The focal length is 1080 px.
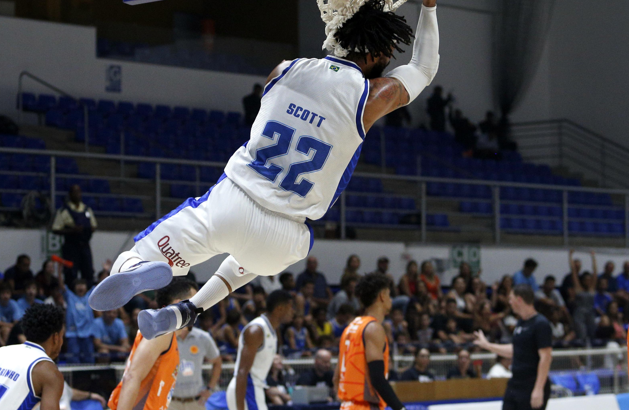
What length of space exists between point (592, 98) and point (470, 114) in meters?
3.35

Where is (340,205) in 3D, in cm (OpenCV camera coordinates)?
(45, 0, 1859)

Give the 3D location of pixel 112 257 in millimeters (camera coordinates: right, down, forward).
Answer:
(-2817, 728, 15085)

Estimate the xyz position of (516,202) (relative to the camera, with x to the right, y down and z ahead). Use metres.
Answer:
(3.90, -0.05, 20.99)

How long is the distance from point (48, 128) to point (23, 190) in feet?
9.30

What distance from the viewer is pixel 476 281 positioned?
17.5 m

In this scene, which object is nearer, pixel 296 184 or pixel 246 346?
pixel 296 184

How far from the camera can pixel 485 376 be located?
14246mm

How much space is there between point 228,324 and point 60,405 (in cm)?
337

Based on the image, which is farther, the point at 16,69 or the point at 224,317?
the point at 16,69

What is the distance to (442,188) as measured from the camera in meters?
21.2

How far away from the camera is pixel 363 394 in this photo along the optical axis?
335 inches

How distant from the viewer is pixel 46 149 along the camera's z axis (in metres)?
17.8

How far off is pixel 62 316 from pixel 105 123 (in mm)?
12895

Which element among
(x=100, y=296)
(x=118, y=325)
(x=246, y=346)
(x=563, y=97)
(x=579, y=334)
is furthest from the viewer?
(x=563, y=97)

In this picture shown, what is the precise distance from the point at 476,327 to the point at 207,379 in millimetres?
5707

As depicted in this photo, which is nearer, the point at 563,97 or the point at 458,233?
the point at 458,233

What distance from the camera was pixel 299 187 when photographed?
15.4 ft

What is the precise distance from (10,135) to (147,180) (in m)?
2.25

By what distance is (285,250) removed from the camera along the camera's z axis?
15.5 feet

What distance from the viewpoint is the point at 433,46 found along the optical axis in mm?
5085

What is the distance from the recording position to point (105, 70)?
798 inches

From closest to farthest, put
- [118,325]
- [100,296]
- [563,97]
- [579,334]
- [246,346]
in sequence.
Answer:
[100,296] < [246,346] < [118,325] < [579,334] < [563,97]
